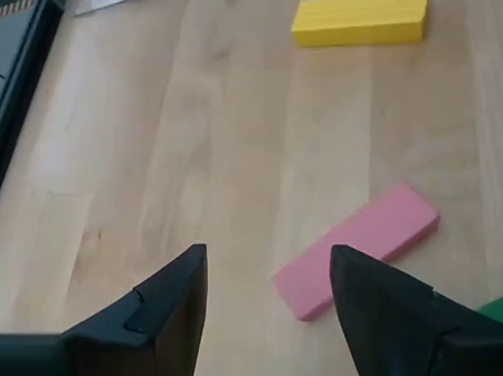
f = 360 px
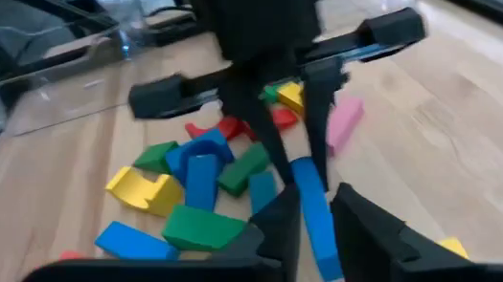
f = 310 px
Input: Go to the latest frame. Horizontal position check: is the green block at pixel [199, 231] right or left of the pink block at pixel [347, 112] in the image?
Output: left
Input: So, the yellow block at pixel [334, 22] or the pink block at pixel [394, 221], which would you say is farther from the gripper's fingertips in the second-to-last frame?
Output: yellow block
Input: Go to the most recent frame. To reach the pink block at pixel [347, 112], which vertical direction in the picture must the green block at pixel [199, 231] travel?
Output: up
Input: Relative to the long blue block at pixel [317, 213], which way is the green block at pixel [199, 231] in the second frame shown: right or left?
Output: left
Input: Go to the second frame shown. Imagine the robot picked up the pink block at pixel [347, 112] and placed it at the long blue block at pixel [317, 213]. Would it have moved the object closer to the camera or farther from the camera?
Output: closer
